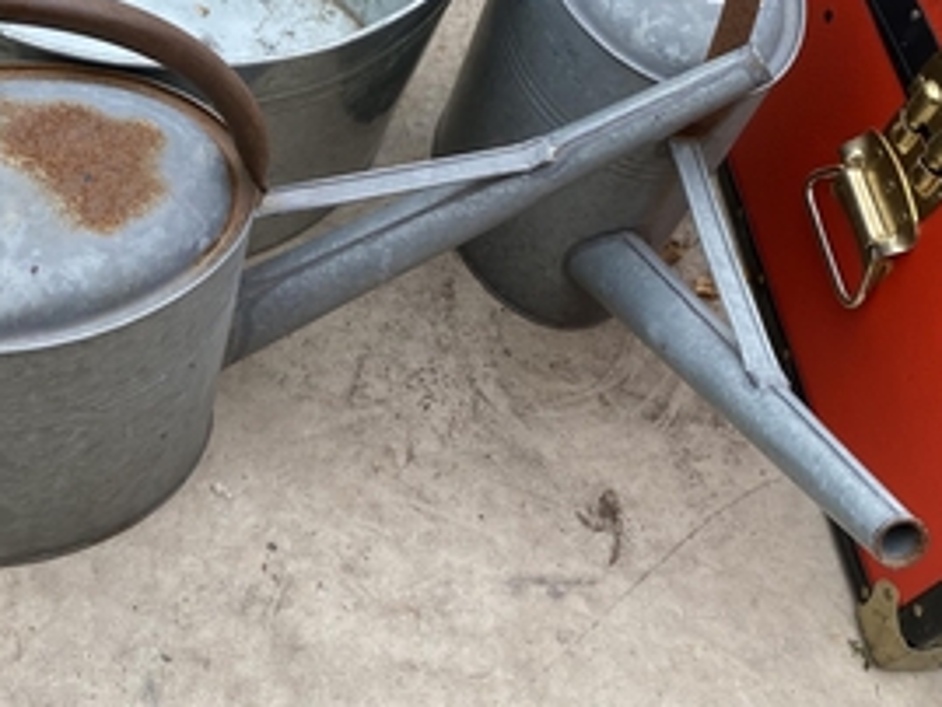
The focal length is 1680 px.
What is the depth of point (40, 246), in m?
0.728
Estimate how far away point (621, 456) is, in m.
1.012
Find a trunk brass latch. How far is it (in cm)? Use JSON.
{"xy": [901, 169], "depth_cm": 90.5}
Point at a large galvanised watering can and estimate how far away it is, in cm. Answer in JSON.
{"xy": [131, 239], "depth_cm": 73.8}
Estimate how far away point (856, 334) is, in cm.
95.5
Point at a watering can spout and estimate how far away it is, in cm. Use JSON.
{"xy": [456, 201], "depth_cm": 85.8}
